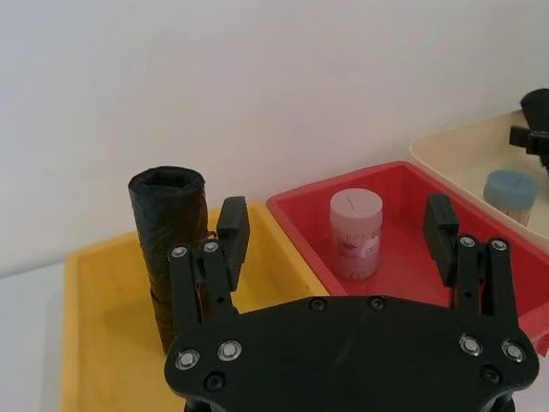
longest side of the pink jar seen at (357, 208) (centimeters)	9.4
